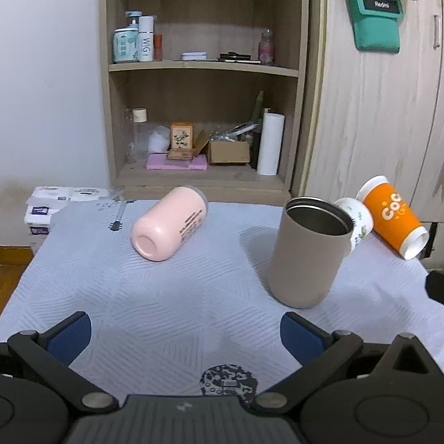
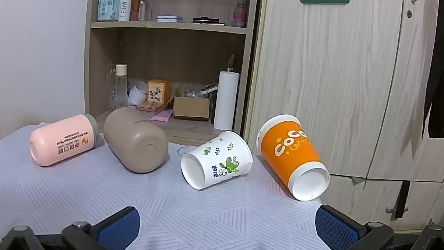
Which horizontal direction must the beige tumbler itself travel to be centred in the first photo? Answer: left
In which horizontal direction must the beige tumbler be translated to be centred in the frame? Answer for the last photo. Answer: right
